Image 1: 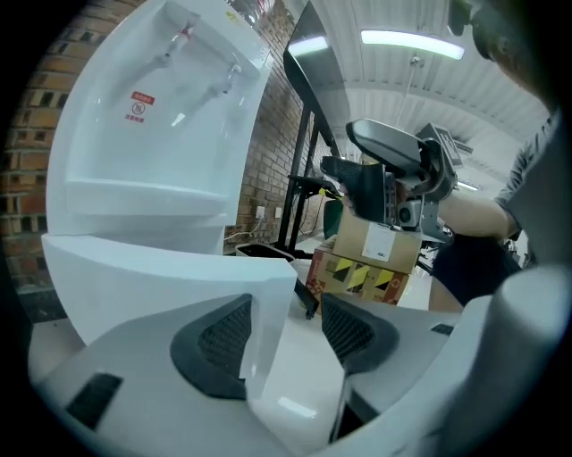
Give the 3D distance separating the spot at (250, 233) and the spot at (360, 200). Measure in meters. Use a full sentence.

The spot at (360, 200) lies at a distance from the spot at (250, 233) of about 0.870 m.

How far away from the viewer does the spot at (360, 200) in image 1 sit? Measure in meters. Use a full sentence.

The spot at (360, 200) in image 1 sits 0.174 m from the camera.

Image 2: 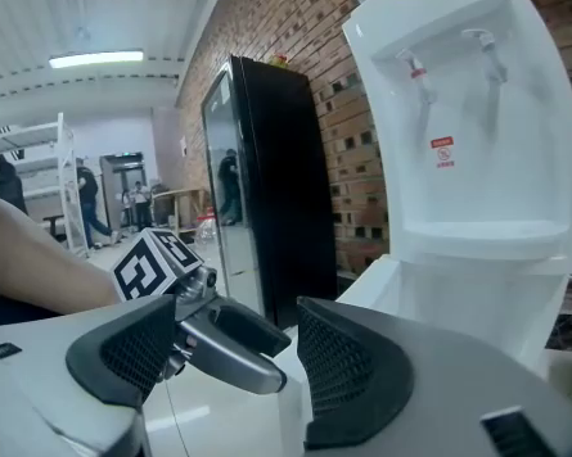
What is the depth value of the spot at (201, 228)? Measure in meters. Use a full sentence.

The spot at (201, 228) lies at roughly 1.048 m from the camera.

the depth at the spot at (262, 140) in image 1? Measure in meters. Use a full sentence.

The z-distance from the camera to the spot at (262, 140) in image 1 is 0.841 m.

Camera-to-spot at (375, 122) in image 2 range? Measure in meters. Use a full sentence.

From the lens, the spot at (375, 122) in image 2 is about 0.308 m away.

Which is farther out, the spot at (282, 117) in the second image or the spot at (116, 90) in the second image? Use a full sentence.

Between the spot at (282, 117) in the second image and the spot at (116, 90) in the second image, the one lying at greater depth is the spot at (116, 90) in the second image.

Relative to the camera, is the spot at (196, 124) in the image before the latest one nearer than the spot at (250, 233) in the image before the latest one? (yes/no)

yes

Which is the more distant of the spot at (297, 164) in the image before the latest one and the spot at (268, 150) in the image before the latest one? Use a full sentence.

Ranking the spot at (297, 164) in the image before the latest one and the spot at (268, 150) in the image before the latest one by depth, the farther comes out as the spot at (268, 150) in the image before the latest one.

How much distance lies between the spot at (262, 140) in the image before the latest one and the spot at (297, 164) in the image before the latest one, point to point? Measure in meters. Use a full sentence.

The real-world distance between the spot at (262, 140) in the image before the latest one and the spot at (297, 164) in the image before the latest one is approximately 0.320 m.

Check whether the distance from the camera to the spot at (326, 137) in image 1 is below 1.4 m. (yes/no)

yes

